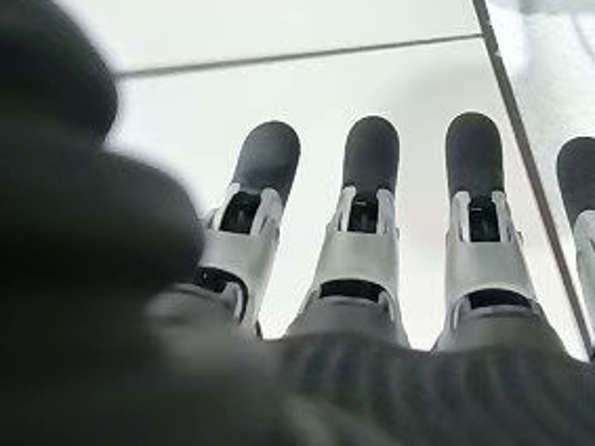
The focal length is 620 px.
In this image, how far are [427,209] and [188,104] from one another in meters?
0.18

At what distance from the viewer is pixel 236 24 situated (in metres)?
0.28

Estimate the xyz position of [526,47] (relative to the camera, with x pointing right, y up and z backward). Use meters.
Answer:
(0.210, 0.160, -0.536)

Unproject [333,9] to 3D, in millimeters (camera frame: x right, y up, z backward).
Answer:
(20, 117, -332)

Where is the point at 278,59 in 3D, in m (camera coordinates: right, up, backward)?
(-0.009, 0.078, -0.294)

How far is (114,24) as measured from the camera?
8.99 inches

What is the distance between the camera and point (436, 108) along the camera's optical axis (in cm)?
40.6

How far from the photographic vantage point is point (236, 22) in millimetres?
275

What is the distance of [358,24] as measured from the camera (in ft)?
1.15

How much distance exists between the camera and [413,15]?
40.1 cm

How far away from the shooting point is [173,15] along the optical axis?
0.817ft

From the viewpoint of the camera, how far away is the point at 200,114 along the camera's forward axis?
25.3cm

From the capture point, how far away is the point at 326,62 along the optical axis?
32.2cm
